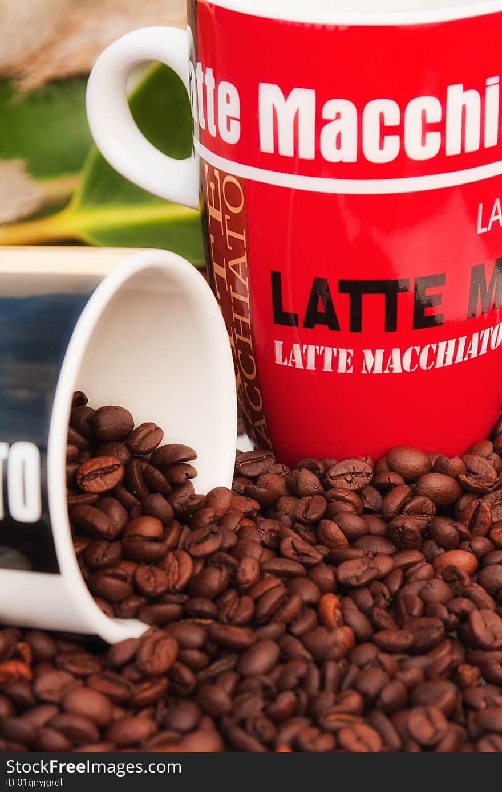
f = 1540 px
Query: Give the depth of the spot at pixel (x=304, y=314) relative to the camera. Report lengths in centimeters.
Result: Approx. 34.2 cm.
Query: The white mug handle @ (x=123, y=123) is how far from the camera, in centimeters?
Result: Approx. 36.9 cm.
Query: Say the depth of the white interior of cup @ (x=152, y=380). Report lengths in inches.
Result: Approx. 14.1 in.
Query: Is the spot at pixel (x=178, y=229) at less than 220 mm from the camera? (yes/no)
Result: No.
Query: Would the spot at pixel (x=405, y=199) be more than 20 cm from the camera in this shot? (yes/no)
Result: Yes.
